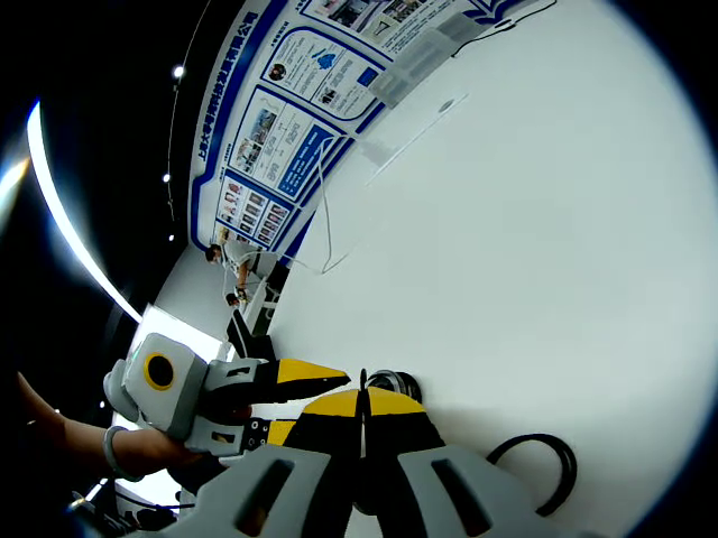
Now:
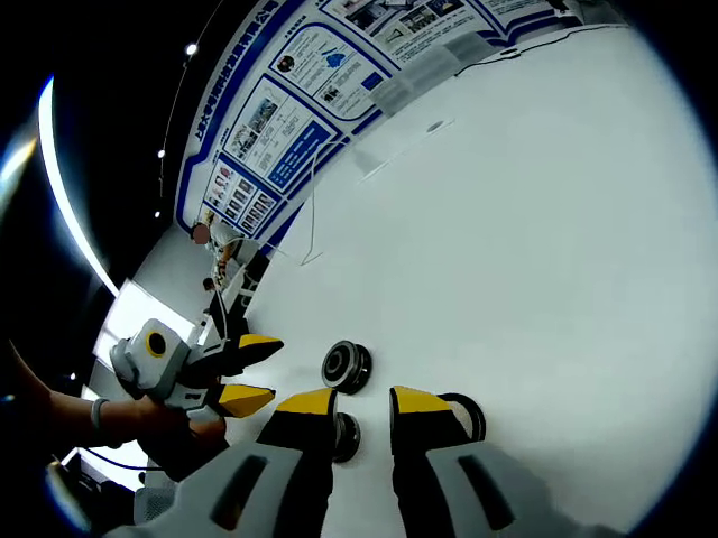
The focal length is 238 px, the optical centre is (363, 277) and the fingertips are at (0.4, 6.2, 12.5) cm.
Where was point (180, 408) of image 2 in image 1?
[208, 453]
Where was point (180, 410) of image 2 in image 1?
[208, 455]
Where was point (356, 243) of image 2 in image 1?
[379, 243]
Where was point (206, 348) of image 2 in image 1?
[231, 369]
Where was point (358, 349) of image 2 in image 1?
[402, 379]
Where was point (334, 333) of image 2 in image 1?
[368, 354]
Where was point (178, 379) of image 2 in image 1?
[198, 410]
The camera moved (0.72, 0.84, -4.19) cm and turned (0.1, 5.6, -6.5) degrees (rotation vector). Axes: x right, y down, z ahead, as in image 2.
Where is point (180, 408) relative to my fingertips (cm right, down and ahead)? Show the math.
Same point in image 1: (208, 453)
Lens distortion: too large to triangulate
Estimated depth ≈ 15.3 cm
Right of the camera ≈ -17.9 cm
Down from the camera ≈ 12.9 cm
Offset = (right, down, depth) − fingertips = (-17.9, 12.9, 15.3) − (0.4, 6.2, 12.5) = (-18.3, 6.7, 2.8) cm
Between the fingers? no
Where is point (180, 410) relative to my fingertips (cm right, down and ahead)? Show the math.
Same point in image 1: (208, 455)
Lens distortion: too large to triangulate
Estimated depth ≈ 15.6 cm
Right of the camera ≈ -18.4 cm
Down from the camera ≈ 13.5 cm
Offset = (right, down, depth) − fingertips = (-18.4, 13.5, 15.6) − (0.4, 6.2, 12.5) = (-18.8, 7.3, 3.1) cm
Between the fingers? no
